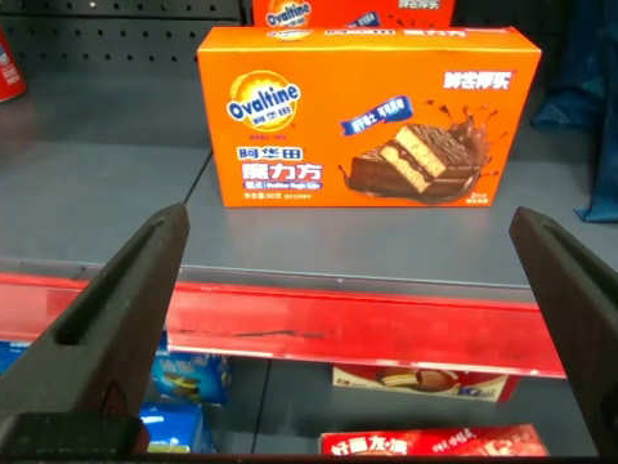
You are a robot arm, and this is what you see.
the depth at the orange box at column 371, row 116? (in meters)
Maybe 0.245 meters.
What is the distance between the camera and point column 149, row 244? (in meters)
Roughly 0.102 meters.
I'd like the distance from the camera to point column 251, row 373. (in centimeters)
Its depth is about 65.6 centimeters.
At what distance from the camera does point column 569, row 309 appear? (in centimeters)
9.3 centimeters or so.
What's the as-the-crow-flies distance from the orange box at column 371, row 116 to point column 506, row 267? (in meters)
Best guess: 0.118 meters.
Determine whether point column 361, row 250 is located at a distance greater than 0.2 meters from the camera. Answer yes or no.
yes
